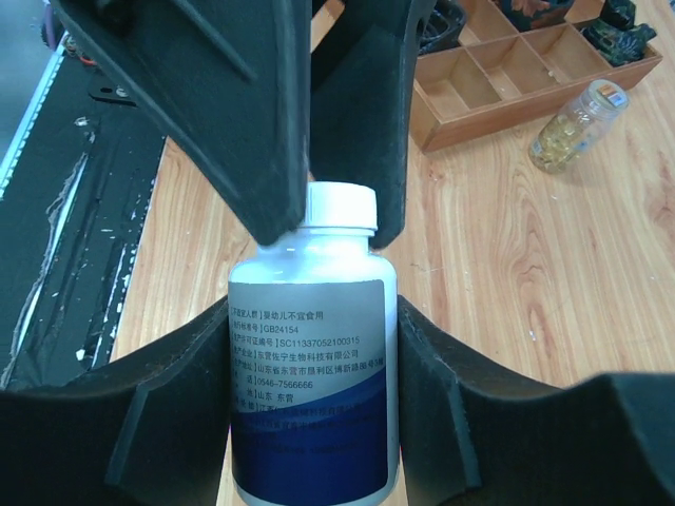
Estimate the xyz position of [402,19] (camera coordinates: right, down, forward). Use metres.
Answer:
(0.023, -0.077, 0.137)

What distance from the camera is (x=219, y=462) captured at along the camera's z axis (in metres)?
0.115

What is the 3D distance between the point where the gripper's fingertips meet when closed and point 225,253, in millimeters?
226

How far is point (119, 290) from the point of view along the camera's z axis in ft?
1.077

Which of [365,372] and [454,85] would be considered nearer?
[365,372]

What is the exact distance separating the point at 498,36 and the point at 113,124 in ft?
1.490

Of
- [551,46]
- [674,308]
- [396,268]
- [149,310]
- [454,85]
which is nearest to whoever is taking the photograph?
[149,310]

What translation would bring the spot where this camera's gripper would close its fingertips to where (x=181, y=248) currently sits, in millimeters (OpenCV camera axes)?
(-124, -21, 202)

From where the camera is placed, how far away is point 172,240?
1.158 feet

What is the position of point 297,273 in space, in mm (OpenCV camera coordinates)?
(-9, 6, 102)

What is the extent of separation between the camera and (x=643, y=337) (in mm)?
386

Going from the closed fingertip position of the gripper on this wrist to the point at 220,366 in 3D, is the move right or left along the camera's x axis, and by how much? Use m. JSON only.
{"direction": "left", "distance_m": 0.025}

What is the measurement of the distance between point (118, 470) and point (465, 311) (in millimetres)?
342

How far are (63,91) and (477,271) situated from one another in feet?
1.435

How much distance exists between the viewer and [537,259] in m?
0.406

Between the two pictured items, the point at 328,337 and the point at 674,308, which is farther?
the point at 674,308

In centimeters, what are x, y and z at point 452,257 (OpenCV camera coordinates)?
(11.3, 0.7, 39.1)

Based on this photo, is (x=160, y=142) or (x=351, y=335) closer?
(x=351, y=335)

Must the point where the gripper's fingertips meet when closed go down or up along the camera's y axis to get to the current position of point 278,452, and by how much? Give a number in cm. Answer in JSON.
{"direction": "down", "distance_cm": 3.1}

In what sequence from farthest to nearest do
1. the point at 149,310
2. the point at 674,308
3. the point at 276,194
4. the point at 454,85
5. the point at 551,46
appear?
the point at 551,46 → the point at 454,85 → the point at 674,308 → the point at 149,310 → the point at 276,194

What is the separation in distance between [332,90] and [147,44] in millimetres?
66

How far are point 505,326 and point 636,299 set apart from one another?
0.496 feet

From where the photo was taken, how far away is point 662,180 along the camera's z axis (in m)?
0.482

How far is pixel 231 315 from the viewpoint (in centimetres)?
11.3

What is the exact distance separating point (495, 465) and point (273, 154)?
2.69 inches

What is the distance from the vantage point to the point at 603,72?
18.70 inches

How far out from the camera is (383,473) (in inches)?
4.33
